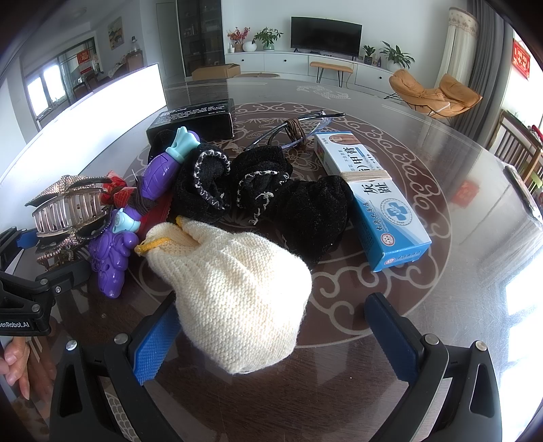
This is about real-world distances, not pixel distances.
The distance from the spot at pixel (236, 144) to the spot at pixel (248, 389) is 22.4 cm.
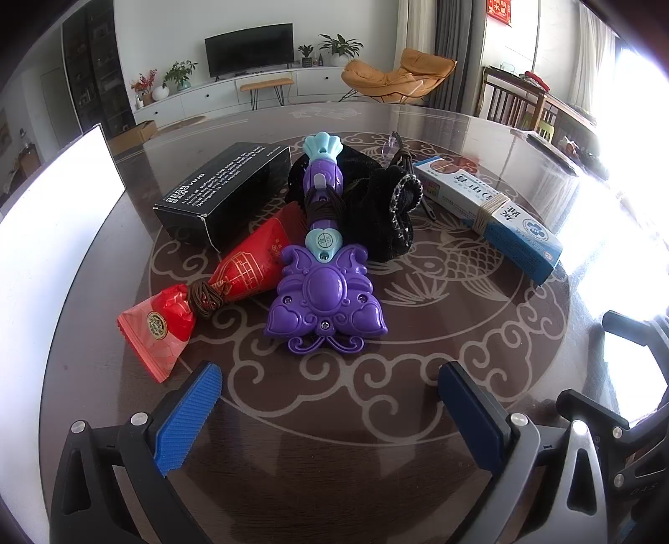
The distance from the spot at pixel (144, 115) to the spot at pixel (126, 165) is 276.6 cm.
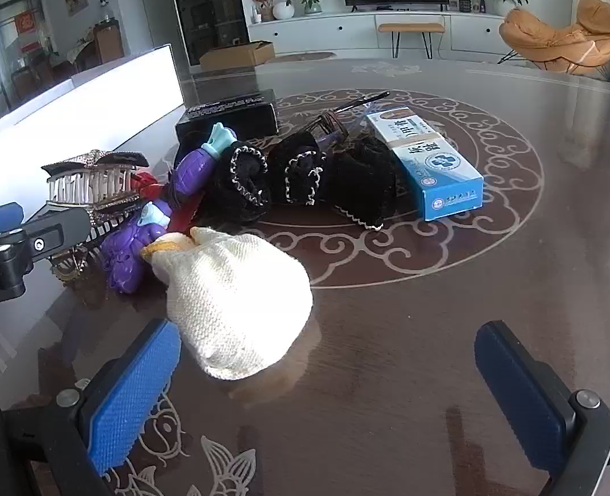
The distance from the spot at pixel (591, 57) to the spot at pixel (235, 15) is 301.2 cm.
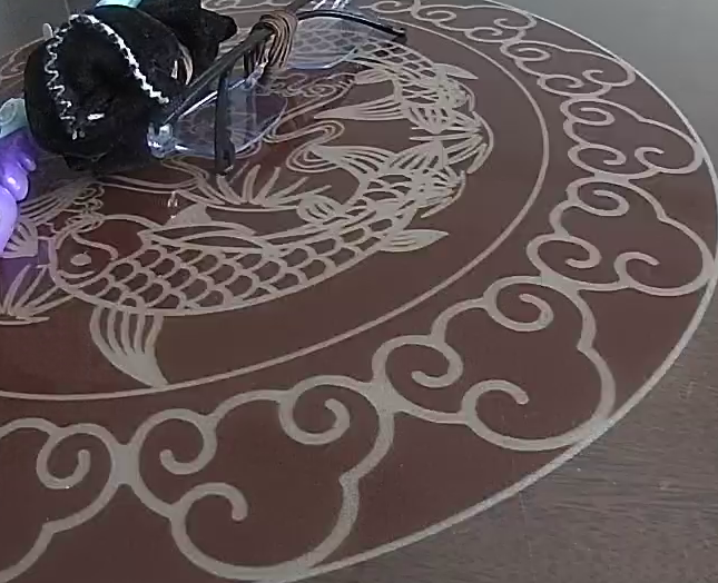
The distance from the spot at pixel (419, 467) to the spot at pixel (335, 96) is 15.9 cm.
